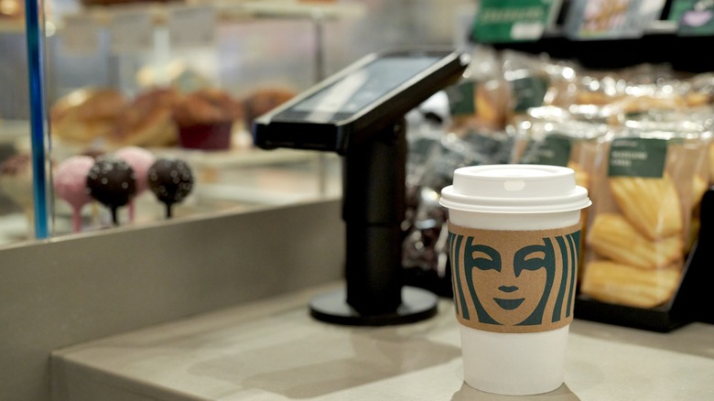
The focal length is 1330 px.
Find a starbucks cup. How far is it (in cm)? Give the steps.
Pixel: (513, 272)
Endpoints: (513, 164), (513, 395)
Apparent size = 395 - 164 = 231 px
Physical size ~ 15.0 cm
Distance = focal length * physical size / apparent size = 1330 * 15.0 / 231 = 86.4 cm
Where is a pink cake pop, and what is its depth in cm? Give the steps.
Pixel: (73, 185)
Endpoints: (73, 156), (75, 232)
Apparent size = sqrt((75 - 73)**2 + (232 - 156)**2) = 76 px
Physical size ~ 6.1 cm
Distance = focal length * physical size / apparent size = 1330 * 6.1 / 76 = 106.7 cm
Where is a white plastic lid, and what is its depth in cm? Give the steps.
Pixel: (514, 189)
Endpoints: (443, 189), (586, 189)
Apparent size = 586 - 443 = 143 px
Physical size ~ 9.2 cm
Distance = focal length * physical size / apparent size = 1330 * 9.2 / 143 = 85.6 cm
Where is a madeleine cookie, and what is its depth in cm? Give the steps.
Pixel: (629, 284)
Endpoints: (582, 280), (676, 287)
Apparent size = sqrt((676 - 582)**2 + (287 - 280)**2) = 94 px
Physical size ~ 7.2 cm
Distance = focal length * physical size / apparent size = 1330 * 7.2 / 94 = 101.9 cm
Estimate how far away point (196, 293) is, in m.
1.070
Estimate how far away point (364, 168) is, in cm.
102.7
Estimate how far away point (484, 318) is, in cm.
87.1
